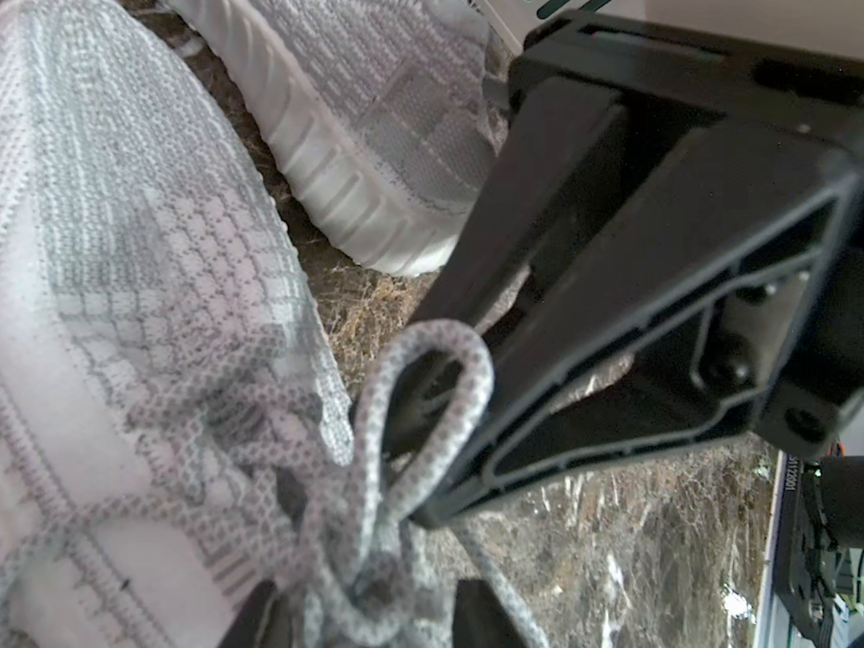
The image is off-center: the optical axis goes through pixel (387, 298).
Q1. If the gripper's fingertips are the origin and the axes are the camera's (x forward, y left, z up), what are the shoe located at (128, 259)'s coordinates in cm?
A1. (3.0, 5.7, 6.0)

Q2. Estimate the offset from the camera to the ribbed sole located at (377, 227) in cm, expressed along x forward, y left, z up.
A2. (17.5, -0.1, 2.3)

